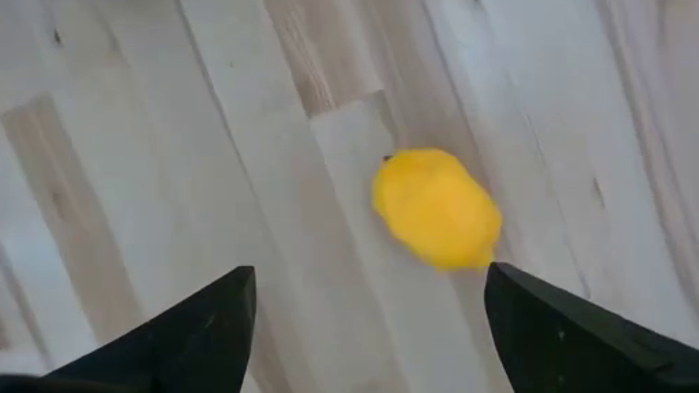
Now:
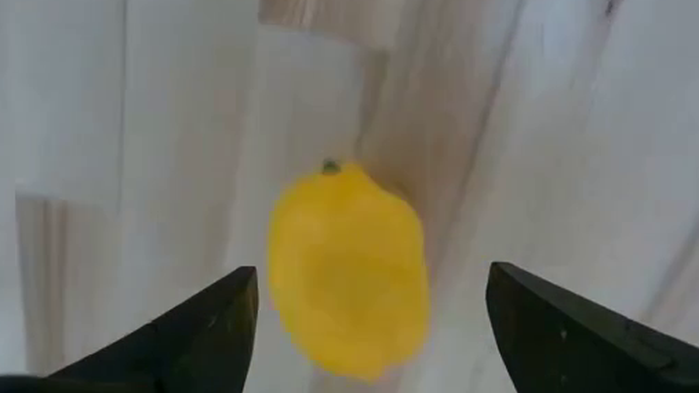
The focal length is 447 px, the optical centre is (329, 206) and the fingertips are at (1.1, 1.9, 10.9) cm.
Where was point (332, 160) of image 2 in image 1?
[386, 155]
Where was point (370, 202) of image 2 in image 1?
[424, 159]
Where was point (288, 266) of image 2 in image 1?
[395, 214]
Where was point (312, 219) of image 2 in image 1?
[393, 184]
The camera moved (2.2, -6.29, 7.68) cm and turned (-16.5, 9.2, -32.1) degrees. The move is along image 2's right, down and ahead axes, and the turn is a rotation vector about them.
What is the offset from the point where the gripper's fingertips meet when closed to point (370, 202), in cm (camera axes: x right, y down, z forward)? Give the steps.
In image 1: (424, 159)
Lens distortion: small
With the camera's turn undone = (424, 159) rotated by (16.5, -9.2, 32.1) degrees = (404, 72)
Shift in y = 72 - 202 = -130 px
Pixels from centre = 72 - 206 = -134 px
Depth = (focal length * move down - pixels from centre * move ahead) / shift = (447 * (-6.29) - (-134) * 7.68) / (-130) = (-2811.63 - (-1029.12)) / (-130) = -1782.51 / (-130) = 13.7 cm
Right of the camera = (x - centre x) * depth / focal length = (370 - 329) * 13.7 / 447 = 1.3 cm
Down from the camera = (y - centre y) * depth / focal length = (202 - 206) * 13.7 / 447 = -0.1 cm
Offset = (right, down, depth) - fingertips = (1.3, -0.1, 13.7) - (1.1, 1.9, 10.9) = (0.2, -2.0, 2.8) cm
Is that point where the fingertips would close? no
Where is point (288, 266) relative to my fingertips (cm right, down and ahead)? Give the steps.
In image 1: (395, 214)
Lens distortion: small
With the camera's turn undone = (395, 214) rotated by (16.5, -9.2, 32.1) degrees = (348, 105)
Shift in y = 105 - 266 = -161 px
Pixels from centre = 105 - 206 = -101 px
Depth = (focal length * move down - pixels from centre * move ahead) / shift = (447 * (-6.29) - (-101) * 7.68) / (-161) = (-2811.63 - (-775.68)) / (-161) = -2035.95 / (-161) = 12.6 cm
Right of the camera = (x - centre x) * depth / focal length = (288 - 329) * 12.6 / 447 = -1.2 cm
Down from the camera = (y - centre y) * depth / focal length = (266 - 206) * 12.6 / 447 = 1.7 cm
Offset = (right, down, depth) - fingertips = (-1.2, 1.7, 12.6) - (1.1, 1.9, 10.9) = (-2.3, -0.2, 1.7) cm
Is that point where the fingertips would close? no
